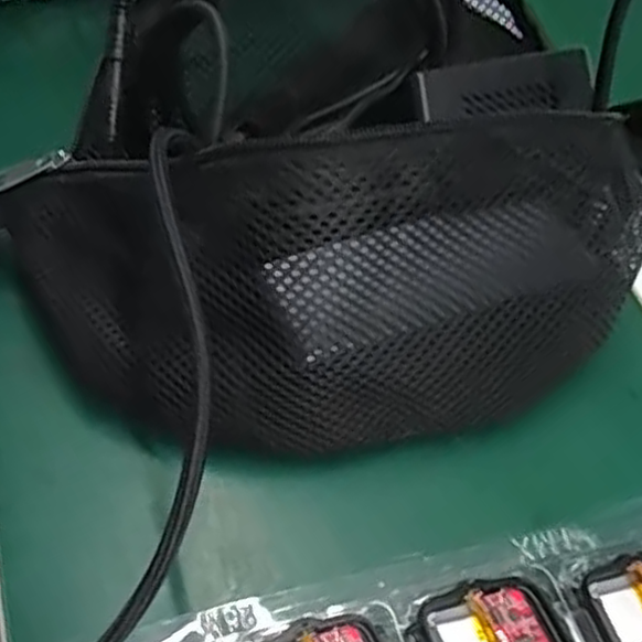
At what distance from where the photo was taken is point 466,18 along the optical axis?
0.406 meters

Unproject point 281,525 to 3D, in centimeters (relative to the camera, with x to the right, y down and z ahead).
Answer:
(-1.5, 8.0, 29.0)

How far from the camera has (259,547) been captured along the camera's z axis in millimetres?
286

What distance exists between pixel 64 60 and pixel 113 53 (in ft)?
0.721

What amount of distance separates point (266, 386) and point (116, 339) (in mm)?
67

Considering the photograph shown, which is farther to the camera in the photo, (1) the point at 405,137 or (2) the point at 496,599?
(1) the point at 405,137

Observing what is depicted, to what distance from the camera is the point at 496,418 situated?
323 millimetres

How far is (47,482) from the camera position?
28.9cm

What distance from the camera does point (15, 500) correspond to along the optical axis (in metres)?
0.282

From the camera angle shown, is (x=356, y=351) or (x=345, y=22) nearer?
(x=356, y=351)

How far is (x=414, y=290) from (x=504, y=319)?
0.041 metres

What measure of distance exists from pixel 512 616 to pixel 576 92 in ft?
0.669

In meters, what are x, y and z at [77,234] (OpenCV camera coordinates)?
(-0.101, -0.035, 0.314)

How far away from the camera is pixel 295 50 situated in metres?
0.435

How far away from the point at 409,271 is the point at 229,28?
17.3 cm

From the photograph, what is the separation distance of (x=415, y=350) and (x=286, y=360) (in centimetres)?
5.0

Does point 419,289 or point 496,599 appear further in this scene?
point 419,289

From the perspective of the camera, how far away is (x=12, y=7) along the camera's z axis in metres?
0.463

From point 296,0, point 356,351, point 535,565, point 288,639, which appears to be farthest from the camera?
point 296,0

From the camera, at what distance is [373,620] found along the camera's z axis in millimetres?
234

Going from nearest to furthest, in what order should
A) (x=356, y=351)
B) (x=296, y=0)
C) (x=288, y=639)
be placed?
(x=288, y=639), (x=356, y=351), (x=296, y=0)

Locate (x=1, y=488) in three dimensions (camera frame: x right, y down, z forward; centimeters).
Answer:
(-12.7, 6.6, 28.3)

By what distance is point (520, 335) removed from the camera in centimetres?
31.2
